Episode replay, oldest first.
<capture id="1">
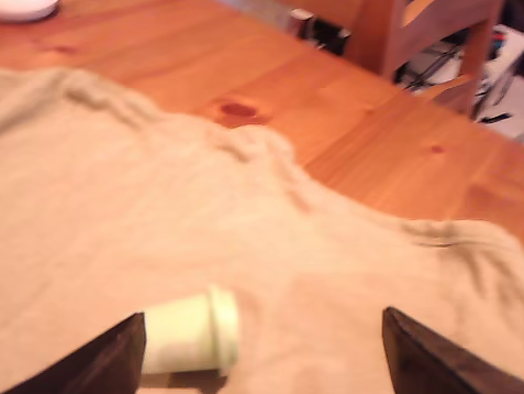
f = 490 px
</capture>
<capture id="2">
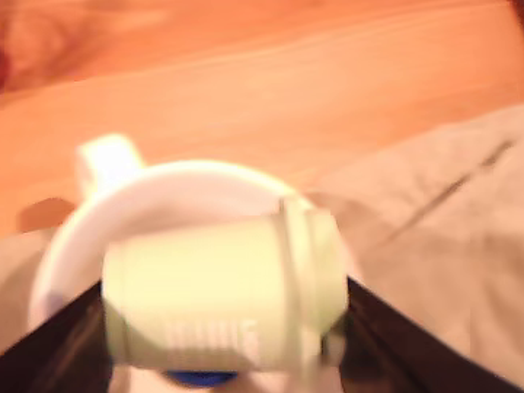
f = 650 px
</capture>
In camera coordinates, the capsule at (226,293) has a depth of 11 cm.
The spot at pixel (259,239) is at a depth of 12 cm.
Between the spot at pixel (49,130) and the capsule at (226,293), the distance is 18 cm.
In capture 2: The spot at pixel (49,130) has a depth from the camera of 26 cm.
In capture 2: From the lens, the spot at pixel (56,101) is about 27 cm away.
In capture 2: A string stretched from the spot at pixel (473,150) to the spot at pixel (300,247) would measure 20 cm.
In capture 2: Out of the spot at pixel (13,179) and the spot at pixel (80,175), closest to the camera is the spot at pixel (80,175).
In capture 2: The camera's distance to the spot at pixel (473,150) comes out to 29 cm.
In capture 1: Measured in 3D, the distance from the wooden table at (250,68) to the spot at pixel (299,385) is 28 cm.
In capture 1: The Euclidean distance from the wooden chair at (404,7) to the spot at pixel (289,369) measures 40 cm.
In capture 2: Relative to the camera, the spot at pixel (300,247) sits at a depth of 11 cm.
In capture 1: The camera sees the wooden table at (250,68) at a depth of 42 cm.
